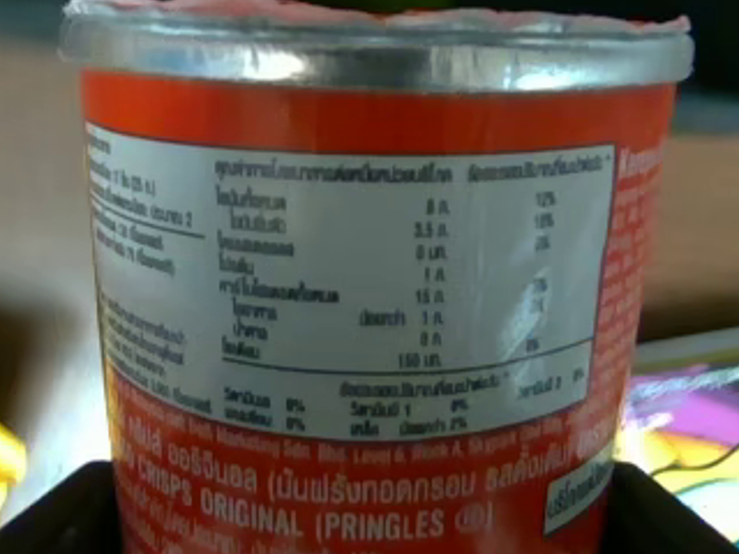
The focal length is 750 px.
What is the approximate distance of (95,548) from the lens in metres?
0.09

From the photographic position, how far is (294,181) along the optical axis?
0.06m

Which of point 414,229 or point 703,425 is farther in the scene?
point 703,425

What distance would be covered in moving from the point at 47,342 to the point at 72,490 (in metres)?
0.14

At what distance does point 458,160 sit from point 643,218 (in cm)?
2.3

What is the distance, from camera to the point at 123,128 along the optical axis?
0.06m

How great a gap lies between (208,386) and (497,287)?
0.03 m

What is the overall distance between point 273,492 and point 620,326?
36mm

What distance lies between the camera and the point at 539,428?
0.230ft

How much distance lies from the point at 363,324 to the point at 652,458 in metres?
0.18

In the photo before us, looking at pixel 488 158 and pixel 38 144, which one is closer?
pixel 488 158

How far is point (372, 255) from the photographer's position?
6.1 cm

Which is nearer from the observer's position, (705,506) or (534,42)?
(534,42)

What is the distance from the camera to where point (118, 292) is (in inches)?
2.81

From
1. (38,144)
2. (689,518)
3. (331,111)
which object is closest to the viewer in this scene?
(331,111)

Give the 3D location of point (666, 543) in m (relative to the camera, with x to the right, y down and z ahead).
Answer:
(0.029, 0.026, 0.075)

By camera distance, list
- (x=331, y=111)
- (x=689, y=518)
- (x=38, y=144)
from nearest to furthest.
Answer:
(x=331, y=111)
(x=689, y=518)
(x=38, y=144)

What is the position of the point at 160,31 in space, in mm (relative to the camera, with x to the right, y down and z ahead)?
(-17, -20, 59)

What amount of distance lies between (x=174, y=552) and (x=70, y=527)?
12 mm

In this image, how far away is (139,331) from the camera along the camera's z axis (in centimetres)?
7.0

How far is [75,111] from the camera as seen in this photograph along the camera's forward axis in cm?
20.2

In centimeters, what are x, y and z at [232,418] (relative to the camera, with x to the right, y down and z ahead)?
(-1.2, 1.2, 6.7)

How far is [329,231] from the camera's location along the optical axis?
0.06 meters
